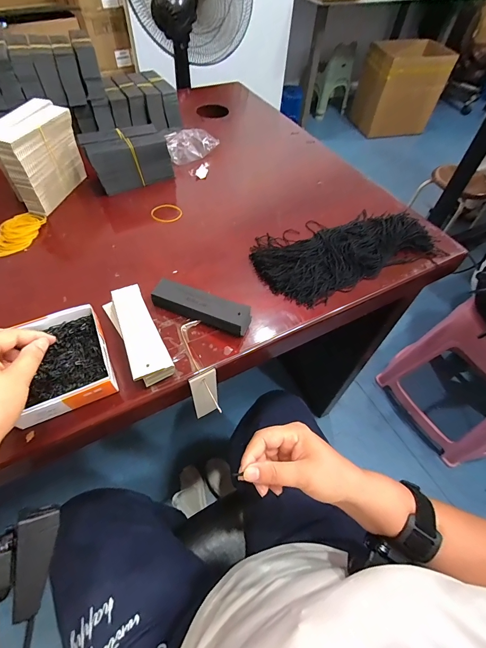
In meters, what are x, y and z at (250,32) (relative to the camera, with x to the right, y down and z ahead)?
(0.043, -1.754, 1.894)

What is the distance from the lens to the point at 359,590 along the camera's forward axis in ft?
0.839

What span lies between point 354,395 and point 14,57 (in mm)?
1191

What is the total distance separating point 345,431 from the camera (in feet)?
3.442

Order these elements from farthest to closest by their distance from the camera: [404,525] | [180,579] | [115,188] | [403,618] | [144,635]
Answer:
[115,188] → [180,579] → [144,635] → [404,525] → [403,618]

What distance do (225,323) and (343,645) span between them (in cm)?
29.0

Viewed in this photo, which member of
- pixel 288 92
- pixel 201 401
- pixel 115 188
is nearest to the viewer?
pixel 115 188

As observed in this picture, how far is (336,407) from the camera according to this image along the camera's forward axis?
3.524 ft

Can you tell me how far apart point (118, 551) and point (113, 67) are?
2.652 m

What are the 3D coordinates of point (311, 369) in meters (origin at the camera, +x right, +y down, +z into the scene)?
(0.222, 0.147, 1.017)

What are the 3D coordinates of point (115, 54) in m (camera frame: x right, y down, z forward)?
(-0.808, -1.709, 1.994)

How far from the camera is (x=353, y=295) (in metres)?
0.439

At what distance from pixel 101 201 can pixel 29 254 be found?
0.149 metres

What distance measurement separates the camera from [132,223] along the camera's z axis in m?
0.509

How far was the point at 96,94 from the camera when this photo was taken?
59.4 centimetres

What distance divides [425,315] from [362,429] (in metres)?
0.563

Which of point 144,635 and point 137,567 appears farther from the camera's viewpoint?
point 137,567

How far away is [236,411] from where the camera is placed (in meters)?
1.016

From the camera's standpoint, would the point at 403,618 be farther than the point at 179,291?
No

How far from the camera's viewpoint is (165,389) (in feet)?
1.144

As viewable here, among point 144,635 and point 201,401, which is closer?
point 144,635

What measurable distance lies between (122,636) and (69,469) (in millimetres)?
626

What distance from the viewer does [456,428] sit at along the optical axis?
106.8 cm
